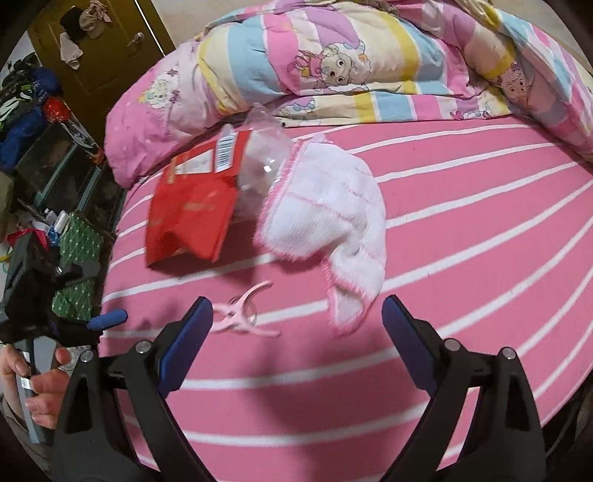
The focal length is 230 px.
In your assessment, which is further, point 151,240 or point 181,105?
point 181,105

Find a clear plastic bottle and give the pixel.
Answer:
(264, 163)

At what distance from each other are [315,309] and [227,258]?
123 millimetres

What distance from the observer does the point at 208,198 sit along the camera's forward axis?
0.195 m

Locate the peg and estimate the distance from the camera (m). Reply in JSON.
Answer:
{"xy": [241, 314], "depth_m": 0.223}

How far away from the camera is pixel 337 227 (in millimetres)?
199

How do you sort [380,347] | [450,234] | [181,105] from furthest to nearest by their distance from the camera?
[181,105] > [450,234] > [380,347]

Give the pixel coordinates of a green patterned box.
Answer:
[79,243]

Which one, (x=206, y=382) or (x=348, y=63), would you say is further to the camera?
(x=348, y=63)

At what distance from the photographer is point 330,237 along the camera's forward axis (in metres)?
0.201

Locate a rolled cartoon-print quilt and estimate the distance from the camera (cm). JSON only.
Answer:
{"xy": [297, 66], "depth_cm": 30.7}

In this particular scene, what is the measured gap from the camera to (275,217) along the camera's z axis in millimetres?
196

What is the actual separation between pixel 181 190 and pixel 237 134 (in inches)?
3.29

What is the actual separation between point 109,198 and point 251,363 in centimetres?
167.6

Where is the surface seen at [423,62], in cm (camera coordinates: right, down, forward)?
(22.6, -31.7, 27.1)

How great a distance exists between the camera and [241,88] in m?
0.336

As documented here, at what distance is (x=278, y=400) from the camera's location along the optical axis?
0.177 m

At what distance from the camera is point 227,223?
0.610 ft

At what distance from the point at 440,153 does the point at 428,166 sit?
4.3 centimetres

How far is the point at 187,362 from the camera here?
8.1 cm

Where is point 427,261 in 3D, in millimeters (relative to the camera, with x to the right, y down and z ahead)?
(136, 25, 211)
